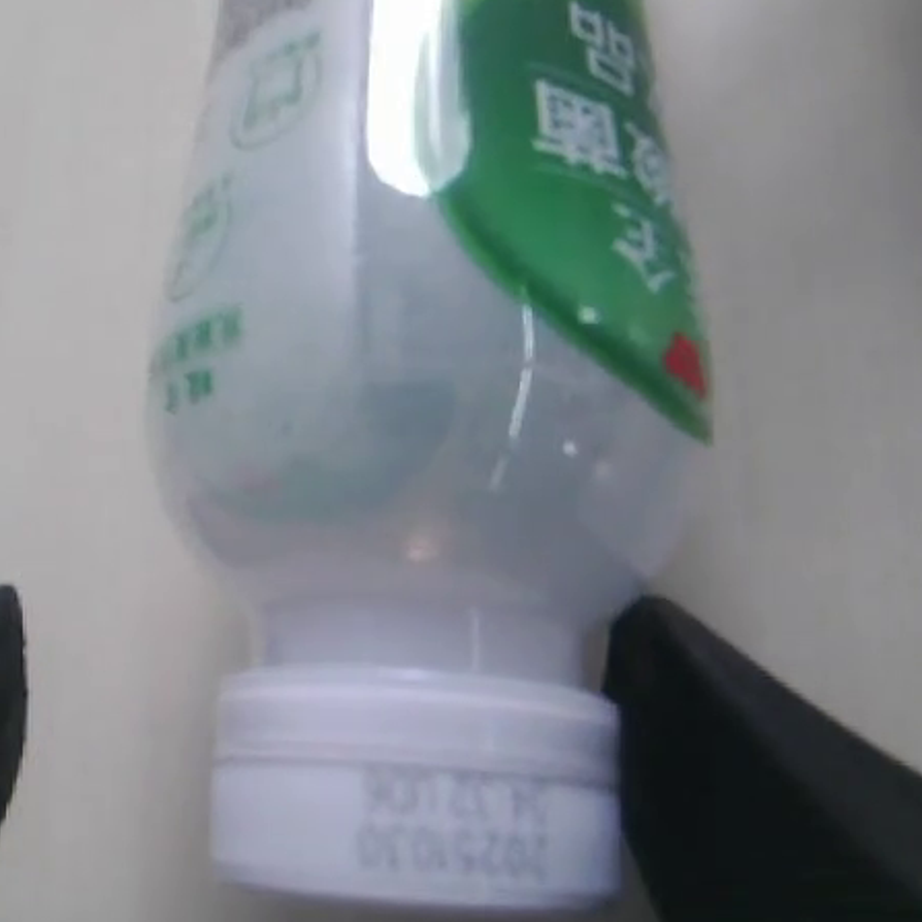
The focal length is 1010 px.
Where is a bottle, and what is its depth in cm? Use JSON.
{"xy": [341, 419], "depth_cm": 9.2}
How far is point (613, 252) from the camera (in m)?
0.10
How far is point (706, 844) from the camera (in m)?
0.09
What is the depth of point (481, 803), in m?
0.09
